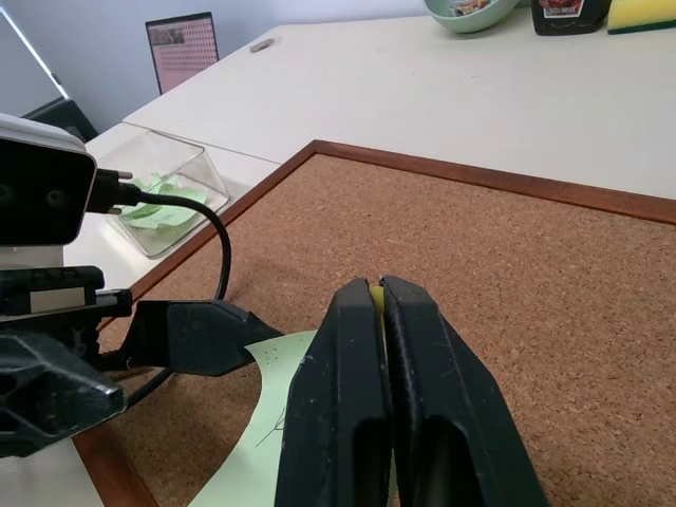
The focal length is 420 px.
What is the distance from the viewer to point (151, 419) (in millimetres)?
223

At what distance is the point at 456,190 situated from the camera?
286 millimetres

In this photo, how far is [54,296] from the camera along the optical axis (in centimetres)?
14.7

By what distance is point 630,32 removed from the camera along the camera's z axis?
401 mm

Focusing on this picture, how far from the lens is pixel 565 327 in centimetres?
18.8

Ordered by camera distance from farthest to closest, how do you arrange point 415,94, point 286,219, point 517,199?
point 415,94 → point 286,219 → point 517,199

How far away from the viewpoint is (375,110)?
0.445 meters

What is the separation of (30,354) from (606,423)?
0.615 ft

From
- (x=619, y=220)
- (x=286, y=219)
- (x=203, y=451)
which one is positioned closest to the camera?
(x=203, y=451)

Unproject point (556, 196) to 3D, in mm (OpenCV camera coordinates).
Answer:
(135, -34, 249)

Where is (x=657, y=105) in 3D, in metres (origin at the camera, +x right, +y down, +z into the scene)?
(0.242, -0.111, 0.305)

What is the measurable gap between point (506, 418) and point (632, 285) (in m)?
0.177

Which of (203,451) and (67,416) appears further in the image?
(203,451)

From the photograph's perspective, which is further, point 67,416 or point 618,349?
point 618,349

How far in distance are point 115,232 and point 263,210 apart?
0.584 feet

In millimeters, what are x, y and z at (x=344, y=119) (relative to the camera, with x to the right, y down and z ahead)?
(13, -146, 451)

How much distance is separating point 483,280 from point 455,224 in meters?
0.051

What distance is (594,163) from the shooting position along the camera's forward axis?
278 mm

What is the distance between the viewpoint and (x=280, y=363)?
14.1 cm

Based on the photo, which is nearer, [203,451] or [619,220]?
[203,451]

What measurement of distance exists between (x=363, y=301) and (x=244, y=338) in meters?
0.085

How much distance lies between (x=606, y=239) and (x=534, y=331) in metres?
0.072

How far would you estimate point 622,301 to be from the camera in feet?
0.620
